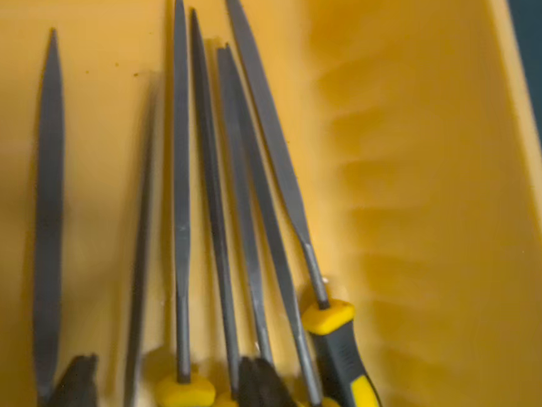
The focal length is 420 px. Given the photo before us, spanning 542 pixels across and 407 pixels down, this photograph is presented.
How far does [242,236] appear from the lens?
0.478ft

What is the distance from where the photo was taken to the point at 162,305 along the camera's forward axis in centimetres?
13.3

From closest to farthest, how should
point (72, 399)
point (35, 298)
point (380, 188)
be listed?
point (72, 399), point (35, 298), point (380, 188)

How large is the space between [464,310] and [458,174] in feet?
0.126

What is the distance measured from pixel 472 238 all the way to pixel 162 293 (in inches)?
3.55

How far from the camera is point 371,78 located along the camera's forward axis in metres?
0.143

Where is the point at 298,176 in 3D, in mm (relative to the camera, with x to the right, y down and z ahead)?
(8, -10, 158)

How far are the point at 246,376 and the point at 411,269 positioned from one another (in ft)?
0.257

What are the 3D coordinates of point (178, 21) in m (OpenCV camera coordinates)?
(-0.030, -0.056, 0.131)

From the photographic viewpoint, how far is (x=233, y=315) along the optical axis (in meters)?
0.143

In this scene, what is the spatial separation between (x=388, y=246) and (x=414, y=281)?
12 mm

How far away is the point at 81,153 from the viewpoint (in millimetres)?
118

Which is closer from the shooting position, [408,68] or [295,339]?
[408,68]

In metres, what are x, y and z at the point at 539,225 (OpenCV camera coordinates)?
(0.063, 0.004, 0.122)

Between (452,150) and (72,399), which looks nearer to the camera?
(72,399)

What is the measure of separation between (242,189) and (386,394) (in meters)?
0.088

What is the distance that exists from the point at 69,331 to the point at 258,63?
10.1 cm

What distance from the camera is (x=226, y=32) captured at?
0.142 metres

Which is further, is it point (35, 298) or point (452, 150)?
point (452, 150)

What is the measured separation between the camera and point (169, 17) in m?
0.131

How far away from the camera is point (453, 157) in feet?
0.436

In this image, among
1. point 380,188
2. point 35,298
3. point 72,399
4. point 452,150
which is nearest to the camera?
point 72,399

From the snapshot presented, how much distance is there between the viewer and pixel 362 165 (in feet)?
0.511
